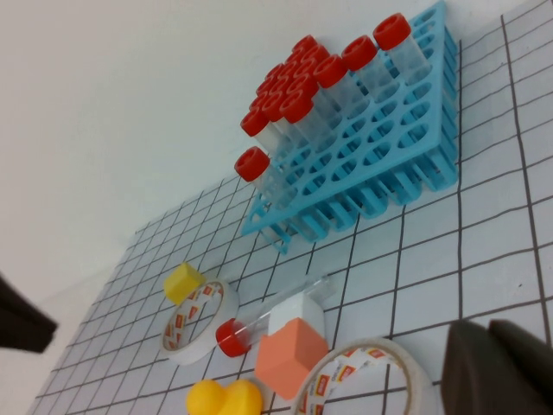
Toward the yellow duck at (208,398), the small yellow block at (185,278) needs a camera-frame move of 0.048 m right, 0.059 m down and 0.196 m back.
To be in the horizontal centre of the wrist-camera image, the tape roll at (185,346) would need to be nudged to the right.
In image terms, the vertical direction the small yellow block at (185,278) must move to reach the tape roll at (185,346) is down.
